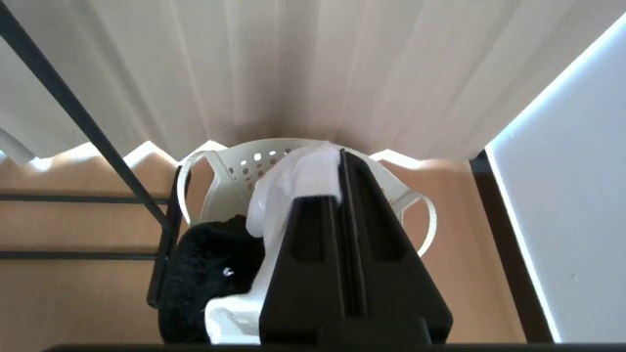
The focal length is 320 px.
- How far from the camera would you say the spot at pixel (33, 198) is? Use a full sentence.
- Measured from the camera, the spot at pixel (33, 198) is 0.89 meters away.
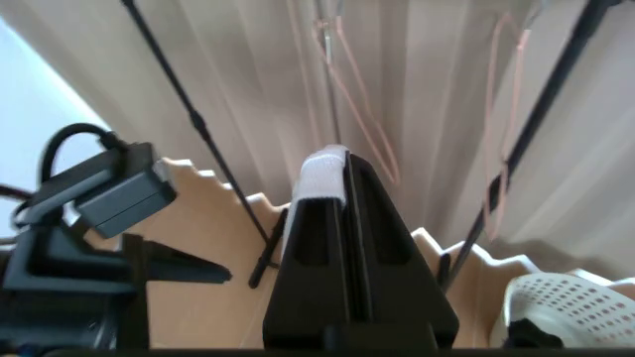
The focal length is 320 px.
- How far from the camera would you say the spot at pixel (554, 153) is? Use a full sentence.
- Measured from the camera, the spot at pixel (554, 153) is 0.83 meters away.
